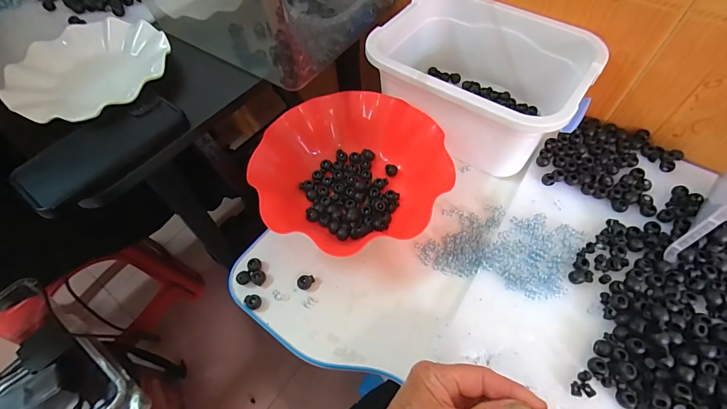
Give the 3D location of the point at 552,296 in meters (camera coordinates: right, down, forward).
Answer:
(0.196, 0.096, 0.374)

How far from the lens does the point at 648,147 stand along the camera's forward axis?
47.2 cm

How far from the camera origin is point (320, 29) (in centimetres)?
47.1

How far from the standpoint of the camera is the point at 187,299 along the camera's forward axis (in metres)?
1.027

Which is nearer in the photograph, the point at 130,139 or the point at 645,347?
the point at 645,347

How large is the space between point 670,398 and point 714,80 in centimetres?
34.2

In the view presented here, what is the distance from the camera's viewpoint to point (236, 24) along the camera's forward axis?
481 mm

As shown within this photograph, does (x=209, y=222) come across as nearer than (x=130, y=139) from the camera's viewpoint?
No

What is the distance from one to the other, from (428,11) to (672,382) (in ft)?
1.626

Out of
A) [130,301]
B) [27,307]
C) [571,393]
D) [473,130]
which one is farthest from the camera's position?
[130,301]

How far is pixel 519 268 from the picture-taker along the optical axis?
1.279 feet

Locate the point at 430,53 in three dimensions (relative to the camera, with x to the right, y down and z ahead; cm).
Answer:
(10.6, -23.8, 56.9)

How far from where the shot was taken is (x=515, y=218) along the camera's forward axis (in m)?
0.422

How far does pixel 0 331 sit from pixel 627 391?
99.5 cm

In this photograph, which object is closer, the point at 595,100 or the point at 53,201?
the point at 53,201

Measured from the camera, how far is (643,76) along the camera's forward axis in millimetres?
444

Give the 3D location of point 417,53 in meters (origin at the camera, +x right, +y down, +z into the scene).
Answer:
(0.082, -0.229, 0.546)

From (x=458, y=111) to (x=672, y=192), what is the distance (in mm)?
277

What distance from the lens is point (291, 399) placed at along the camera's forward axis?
0.930 m

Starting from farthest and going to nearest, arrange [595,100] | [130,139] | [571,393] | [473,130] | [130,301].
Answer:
[130,301]
[595,100]
[473,130]
[130,139]
[571,393]

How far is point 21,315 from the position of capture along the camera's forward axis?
698mm

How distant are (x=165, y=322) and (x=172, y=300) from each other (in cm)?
6.1

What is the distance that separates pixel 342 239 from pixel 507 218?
0.199 m
